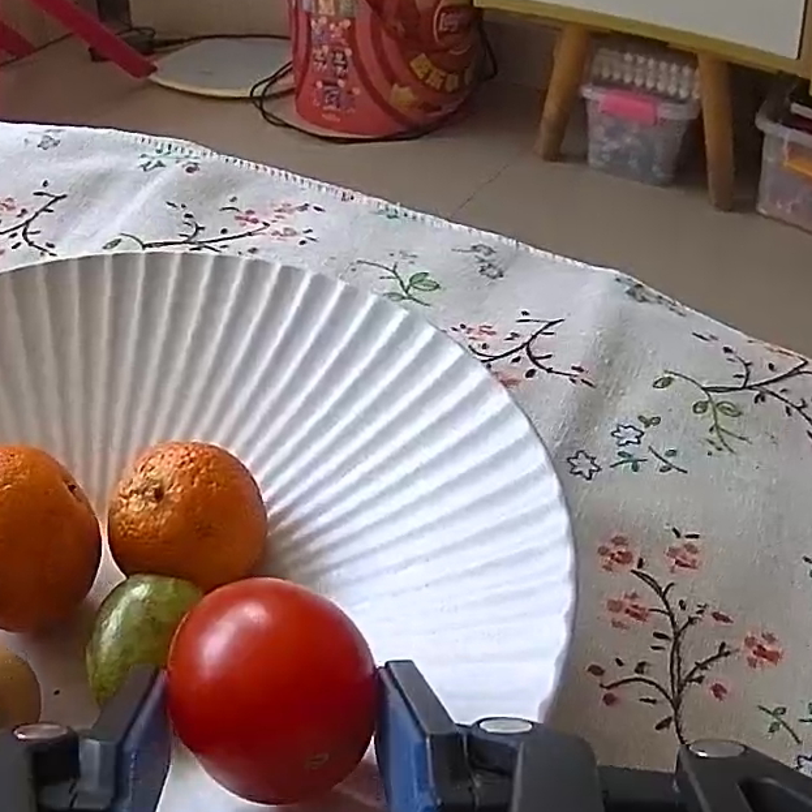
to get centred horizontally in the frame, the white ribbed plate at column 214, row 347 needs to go right.
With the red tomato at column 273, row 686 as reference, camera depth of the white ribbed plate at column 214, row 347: farther.
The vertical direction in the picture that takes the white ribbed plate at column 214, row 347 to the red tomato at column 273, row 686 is down.
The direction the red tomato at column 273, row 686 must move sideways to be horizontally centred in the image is right.
